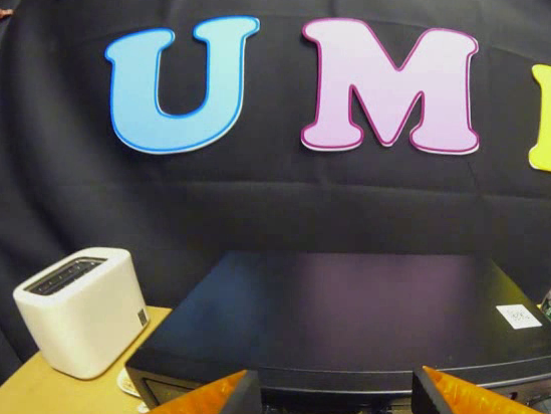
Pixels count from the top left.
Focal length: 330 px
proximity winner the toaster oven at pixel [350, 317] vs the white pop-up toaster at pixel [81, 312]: the toaster oven
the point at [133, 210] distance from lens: 0.638 meters
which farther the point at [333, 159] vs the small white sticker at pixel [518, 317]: the point at [333, 159]
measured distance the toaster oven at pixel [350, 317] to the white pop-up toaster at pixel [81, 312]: 0.356 meters
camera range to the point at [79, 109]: 0.600 meters
